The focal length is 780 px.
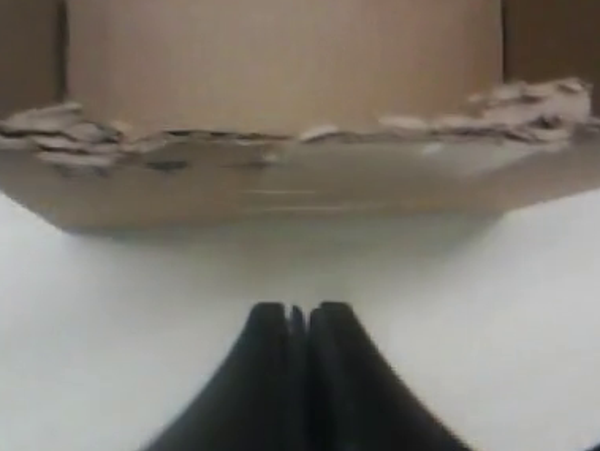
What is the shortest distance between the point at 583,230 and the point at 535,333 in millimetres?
51

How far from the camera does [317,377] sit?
0.099m

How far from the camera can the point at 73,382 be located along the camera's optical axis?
0.963 feet

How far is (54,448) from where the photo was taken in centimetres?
29.0

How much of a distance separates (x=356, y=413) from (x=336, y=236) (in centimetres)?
24.1

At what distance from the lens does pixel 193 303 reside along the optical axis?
303 millimetres

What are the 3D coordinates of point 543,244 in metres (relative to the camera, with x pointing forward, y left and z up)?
(0.338, -0.106, -0.008)

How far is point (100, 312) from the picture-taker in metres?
0.298

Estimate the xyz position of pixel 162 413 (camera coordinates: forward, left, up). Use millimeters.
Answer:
(296, 51, -70)

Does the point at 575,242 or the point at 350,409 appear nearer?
the point at 350,409

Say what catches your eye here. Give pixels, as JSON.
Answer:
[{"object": "cardboard box", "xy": [285, 152]}]

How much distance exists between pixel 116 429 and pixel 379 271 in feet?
0.392

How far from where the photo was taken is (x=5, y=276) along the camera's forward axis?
0.968ft

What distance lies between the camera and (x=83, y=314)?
29.7 cm

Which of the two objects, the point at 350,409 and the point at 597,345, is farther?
the point at 597,345

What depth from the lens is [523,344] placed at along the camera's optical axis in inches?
13.03

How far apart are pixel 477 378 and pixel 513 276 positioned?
1.82 inches

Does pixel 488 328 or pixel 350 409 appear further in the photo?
pixel 488 328
